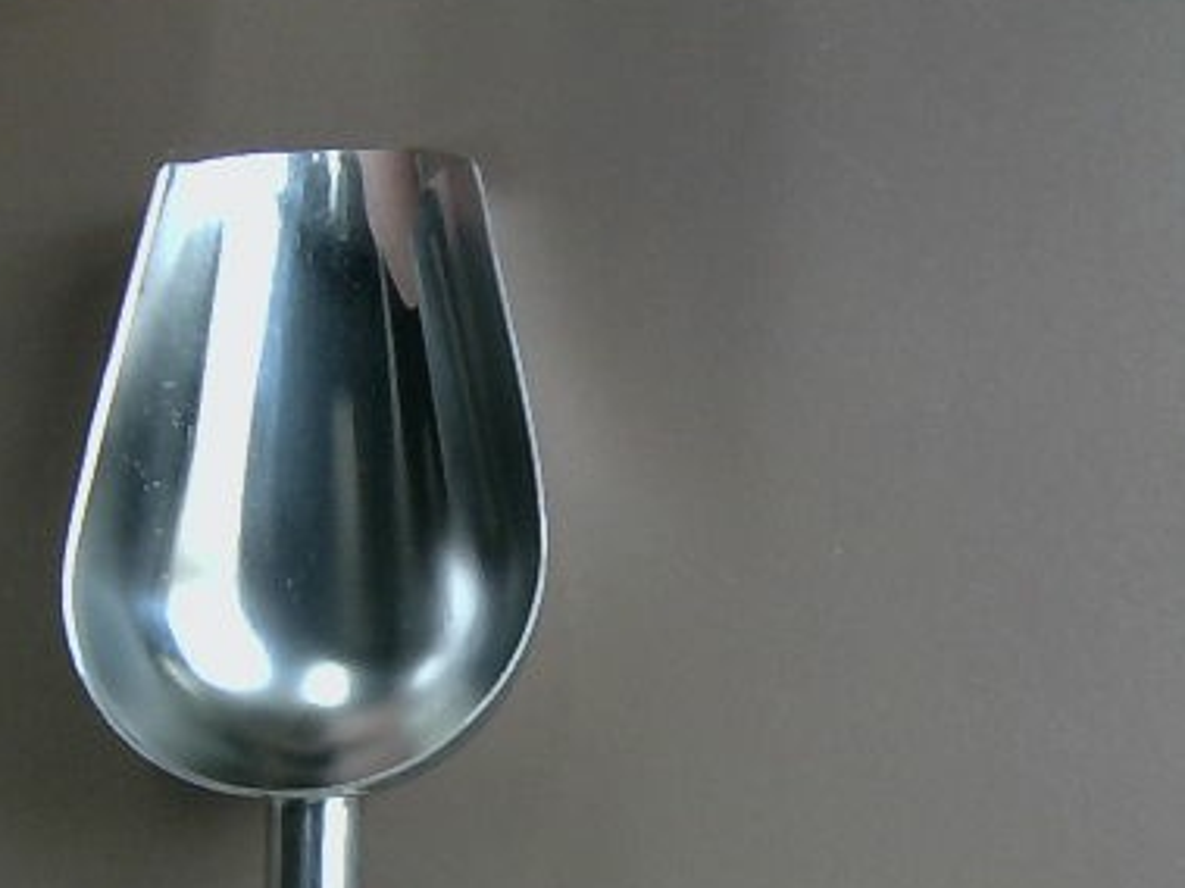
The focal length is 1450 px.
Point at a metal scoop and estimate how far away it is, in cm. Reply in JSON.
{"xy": [307, 536], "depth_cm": 31.2}
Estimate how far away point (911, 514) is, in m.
0.327
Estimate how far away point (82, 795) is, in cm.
33.2
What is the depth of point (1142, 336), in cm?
32.6
